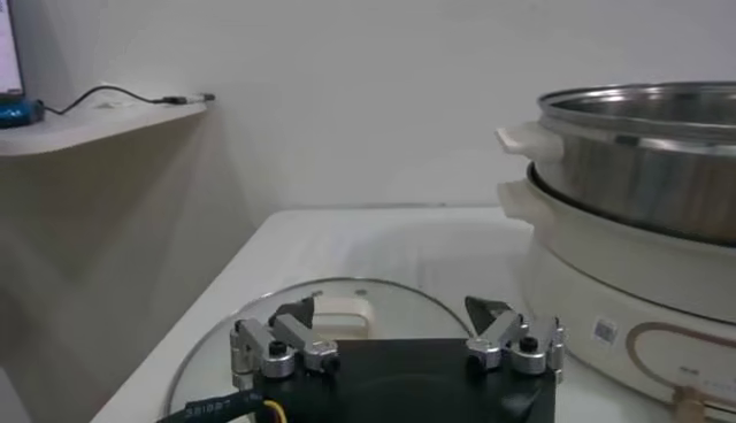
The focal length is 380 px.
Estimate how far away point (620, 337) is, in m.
0.299
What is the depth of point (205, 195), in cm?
73.7
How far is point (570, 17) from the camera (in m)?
0.568
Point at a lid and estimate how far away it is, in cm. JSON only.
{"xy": [403, 313], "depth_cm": 41.6}
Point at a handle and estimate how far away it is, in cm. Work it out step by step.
Location: (527, 140)
Endpoints: (499, 141), (562, 141)
Apparent span = 562 − 499 = 63 px
Actual span ≈ 5.1 cm
Distance = focal length × actual span ÷ apparent span = 380 × 5.1 ÷ 63 = 30.8 cm
